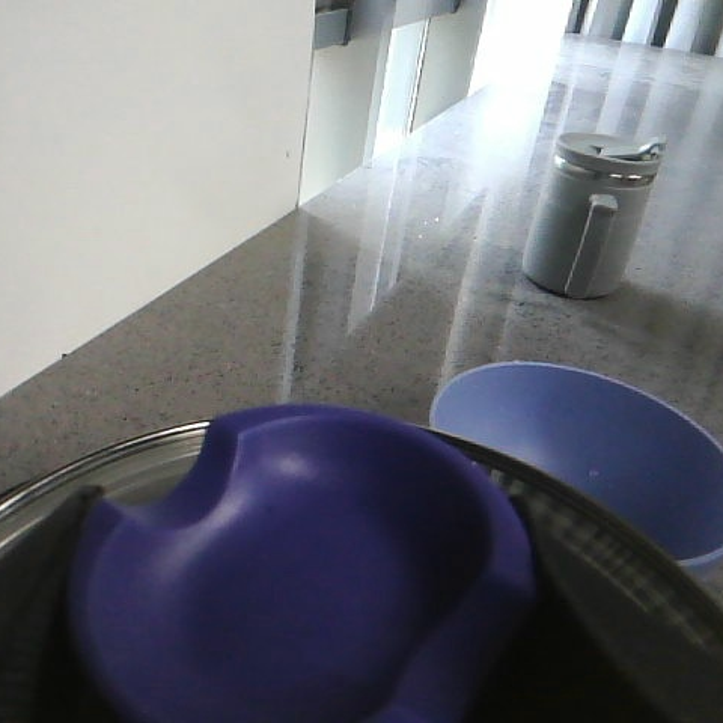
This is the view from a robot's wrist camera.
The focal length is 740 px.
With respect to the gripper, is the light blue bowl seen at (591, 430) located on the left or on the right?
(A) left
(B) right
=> (B) right
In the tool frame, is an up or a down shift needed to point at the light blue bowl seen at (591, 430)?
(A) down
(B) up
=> (A) down
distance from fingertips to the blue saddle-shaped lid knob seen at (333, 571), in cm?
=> 2cm
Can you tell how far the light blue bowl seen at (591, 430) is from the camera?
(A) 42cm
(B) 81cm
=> (A) 42cm
